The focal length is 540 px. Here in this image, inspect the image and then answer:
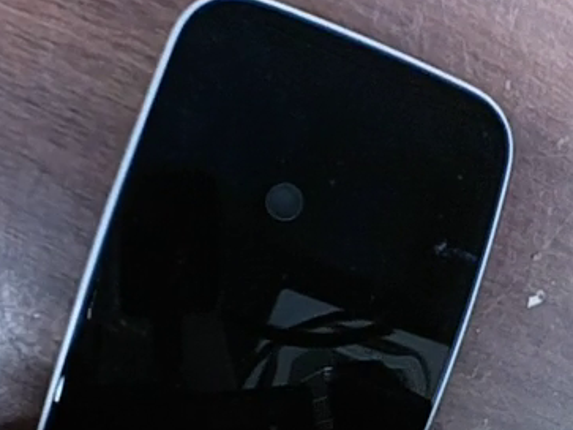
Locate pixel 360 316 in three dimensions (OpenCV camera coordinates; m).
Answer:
(0.014, 0.019, 0.098)

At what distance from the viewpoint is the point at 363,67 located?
9.7cm

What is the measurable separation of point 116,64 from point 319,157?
0.137 ft

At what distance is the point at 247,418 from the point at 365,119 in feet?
0.195

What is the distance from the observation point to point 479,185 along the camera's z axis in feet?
0.336

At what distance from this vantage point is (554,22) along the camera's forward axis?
113mm

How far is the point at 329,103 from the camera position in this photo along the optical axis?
0.096m

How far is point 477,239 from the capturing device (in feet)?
0.336

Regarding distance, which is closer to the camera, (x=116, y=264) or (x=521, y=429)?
(x=116, y=264)

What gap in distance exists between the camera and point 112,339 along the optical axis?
0.090 m

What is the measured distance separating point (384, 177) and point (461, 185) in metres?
0.017

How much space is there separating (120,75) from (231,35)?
0.022 metres

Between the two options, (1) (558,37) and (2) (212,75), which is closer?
(2) (212,75)

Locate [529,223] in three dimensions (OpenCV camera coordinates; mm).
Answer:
(54, 2, 112)

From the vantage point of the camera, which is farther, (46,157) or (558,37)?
(558,37)

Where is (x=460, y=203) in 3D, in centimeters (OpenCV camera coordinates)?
(3.4, -0.2, 10.2)

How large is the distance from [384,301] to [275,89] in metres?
0.044

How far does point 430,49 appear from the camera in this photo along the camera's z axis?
10.6 centimetres

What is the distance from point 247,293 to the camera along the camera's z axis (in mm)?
94

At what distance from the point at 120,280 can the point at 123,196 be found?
1.5 cm

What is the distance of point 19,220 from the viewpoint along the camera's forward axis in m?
0.091
